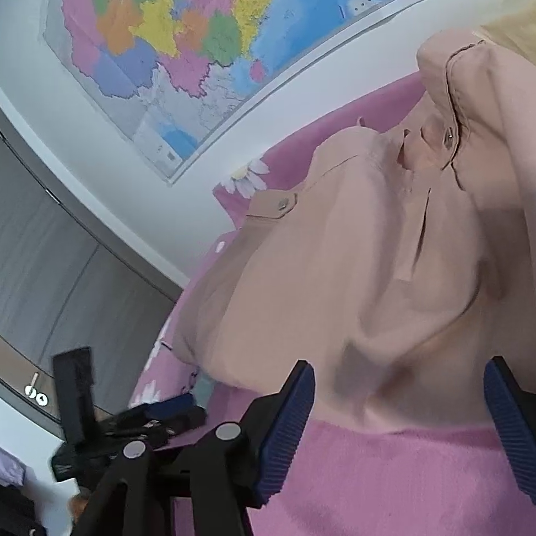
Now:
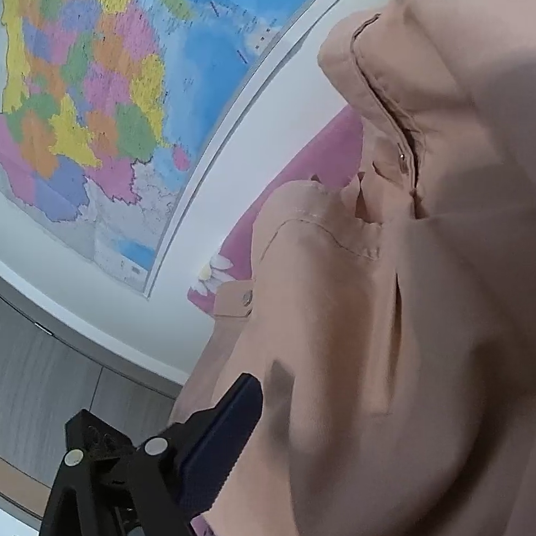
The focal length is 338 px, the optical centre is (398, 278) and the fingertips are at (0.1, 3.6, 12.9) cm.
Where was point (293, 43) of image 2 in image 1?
[385, 16]
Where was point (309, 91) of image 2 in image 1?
[384, 56]
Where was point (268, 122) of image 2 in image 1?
[344, 67]
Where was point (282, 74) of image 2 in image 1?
[369, 35]
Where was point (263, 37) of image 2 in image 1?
[363, 4]
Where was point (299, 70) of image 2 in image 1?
[384, 38]
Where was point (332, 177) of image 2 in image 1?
[380, 126]
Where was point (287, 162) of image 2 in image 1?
[347, 102]
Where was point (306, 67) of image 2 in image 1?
[390, 37]
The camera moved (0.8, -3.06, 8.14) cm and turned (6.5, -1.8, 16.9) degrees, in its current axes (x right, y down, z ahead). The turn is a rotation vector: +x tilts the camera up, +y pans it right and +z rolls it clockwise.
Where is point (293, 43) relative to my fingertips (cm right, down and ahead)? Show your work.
Same point in image 1: (385, 16)
Lens distortion: too large to triangulate
Depth ≈ 21.1 cm
Right of the camera ≈ -8.3 cm
Down from the camera ≈ -18.7 cm
Offset = (right, down, depth) − fingertips = (-8.3, -18.7, 21.1) − (0.1, 3.6, 12.9) = (-8.4, -22.3, 8.2) cm
If I closed now, would that point be between the fingertips? no
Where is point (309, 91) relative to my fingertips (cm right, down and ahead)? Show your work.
Same point in image 1: (384, 56)
Lens distortion: too large to triangulate
Depth ≈ 25.0 cm
Right of the camera ≈ -7.6 cm
Down from the camera ≈ -16.0 cm
Offset = (right, down, depth) − fingertips = (-7.6, -16.0, 25.0) − (0.1, 3.6, 12.9) = (-7.7, -19.6, 12.1) cm
If I closed now, would that point be between the fingertips? no
